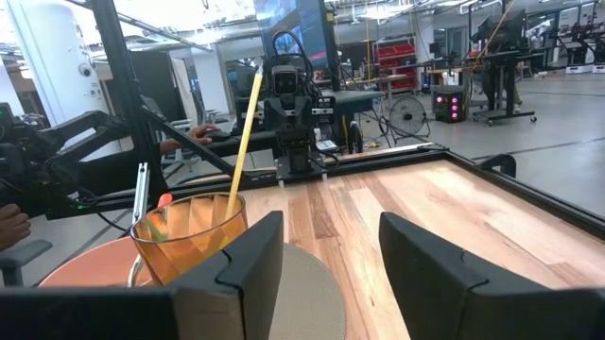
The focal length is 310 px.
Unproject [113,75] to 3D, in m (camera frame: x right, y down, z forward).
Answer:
(-0.419, -0.214, 0.670)

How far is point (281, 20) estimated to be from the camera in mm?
1232

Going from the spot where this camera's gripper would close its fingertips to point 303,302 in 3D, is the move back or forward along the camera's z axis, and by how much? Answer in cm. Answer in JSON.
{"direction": "forward", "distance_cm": 24.7}

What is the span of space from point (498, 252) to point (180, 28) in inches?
209.60

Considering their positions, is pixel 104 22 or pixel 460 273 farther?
pixel 104 22

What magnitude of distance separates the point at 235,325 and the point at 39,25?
14.131 ft

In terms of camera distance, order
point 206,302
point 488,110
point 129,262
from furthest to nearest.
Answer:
point 488,110 → point 129,262 → point 206,302

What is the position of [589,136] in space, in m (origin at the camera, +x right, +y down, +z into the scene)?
(2.984, -0.368, 3.165)

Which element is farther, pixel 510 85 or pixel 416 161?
pixel 510 85

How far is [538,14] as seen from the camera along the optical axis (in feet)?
15.548

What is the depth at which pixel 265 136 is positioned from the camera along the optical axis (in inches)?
44.40

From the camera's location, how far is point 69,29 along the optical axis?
3209 mm

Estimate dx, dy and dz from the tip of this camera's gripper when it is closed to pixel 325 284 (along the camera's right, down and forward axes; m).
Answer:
(0.017, 0.122, 0.270)

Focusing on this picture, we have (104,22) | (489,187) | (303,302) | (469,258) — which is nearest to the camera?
(469,258)

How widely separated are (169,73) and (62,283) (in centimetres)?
366.9

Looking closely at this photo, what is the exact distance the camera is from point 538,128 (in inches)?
144.87

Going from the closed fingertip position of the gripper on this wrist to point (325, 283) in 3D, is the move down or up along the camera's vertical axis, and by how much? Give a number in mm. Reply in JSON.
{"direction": "down", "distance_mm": 122}

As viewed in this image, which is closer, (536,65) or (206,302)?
(206,302)

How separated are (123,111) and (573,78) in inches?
259.42

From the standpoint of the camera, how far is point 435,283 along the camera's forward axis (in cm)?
6.9

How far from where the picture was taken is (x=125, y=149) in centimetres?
78.5

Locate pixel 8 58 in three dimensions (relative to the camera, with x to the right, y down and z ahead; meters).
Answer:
(-3.248, -1.249, 3.339)

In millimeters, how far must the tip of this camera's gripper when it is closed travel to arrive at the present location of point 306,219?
460

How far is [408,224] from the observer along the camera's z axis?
93 millimetres

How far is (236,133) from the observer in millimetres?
1150

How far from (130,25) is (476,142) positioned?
4.982 meters

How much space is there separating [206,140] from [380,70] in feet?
14.681
